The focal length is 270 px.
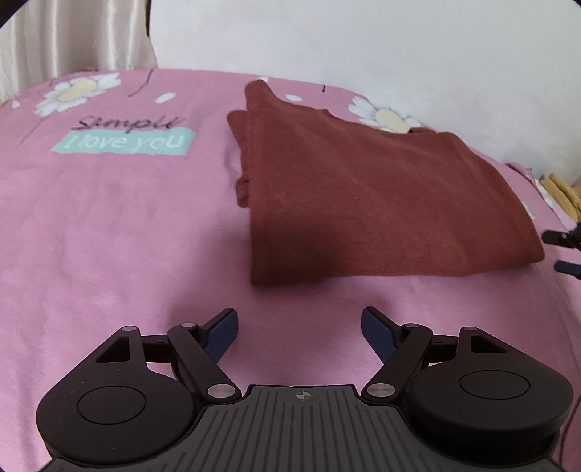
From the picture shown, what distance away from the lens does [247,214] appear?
22.9 centimetres

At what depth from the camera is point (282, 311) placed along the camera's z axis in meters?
0.180

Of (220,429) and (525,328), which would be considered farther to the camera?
(525,328)

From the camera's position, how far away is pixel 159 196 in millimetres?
218

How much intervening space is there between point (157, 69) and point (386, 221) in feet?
1.528

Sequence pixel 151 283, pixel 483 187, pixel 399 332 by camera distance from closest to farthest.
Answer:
pixel 399 332 → pixel 151 283 → pixel 483 187

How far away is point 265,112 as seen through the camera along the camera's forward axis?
0.256 m

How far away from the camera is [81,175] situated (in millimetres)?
207

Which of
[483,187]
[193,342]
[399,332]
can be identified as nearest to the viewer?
[193,342]

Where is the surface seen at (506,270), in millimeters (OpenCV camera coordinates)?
(251, 28, 262)

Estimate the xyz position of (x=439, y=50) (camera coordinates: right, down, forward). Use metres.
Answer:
(0.268, -0.386, 0.373)

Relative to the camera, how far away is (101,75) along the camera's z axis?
1.092 feet

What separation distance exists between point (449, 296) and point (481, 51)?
531 mm

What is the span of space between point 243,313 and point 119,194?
16.5 centimetres

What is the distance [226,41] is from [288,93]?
0.495 ft

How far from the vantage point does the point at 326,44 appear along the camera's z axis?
14.72 inches

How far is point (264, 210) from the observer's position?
20.0 centimetres

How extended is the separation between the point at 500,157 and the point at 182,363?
2.718 ft

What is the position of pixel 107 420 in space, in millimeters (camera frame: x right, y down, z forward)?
(-45, 40, 41)

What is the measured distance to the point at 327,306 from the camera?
18.9cm

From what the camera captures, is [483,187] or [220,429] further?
[483,187]

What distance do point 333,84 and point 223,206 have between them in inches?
14.38
